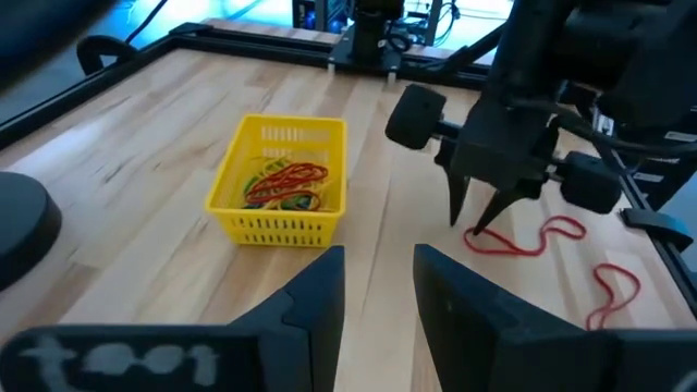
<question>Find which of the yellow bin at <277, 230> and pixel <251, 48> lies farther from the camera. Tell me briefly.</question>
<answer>The farther one is pixel <251, 48>.</answer>
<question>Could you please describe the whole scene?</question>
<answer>A black robot arm reaches down over a light wooden table, its gripper tips close to a red cord-like loop. A plastic basket holding tangled cords or bands stands nearby, and another red piece lies at the right. Dark gripper jaws are visible at the bottom of the view.</answer>
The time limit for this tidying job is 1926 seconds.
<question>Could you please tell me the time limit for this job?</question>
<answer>1926 seconds</answer>
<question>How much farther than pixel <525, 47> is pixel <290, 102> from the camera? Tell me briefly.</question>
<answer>Pixel <290, 102> is farther by 290 mm.</answer>
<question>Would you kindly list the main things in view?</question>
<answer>Robot arm, basket, cords or bands, table, gripper jaws</answer>
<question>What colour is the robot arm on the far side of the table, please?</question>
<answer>Black</answer>
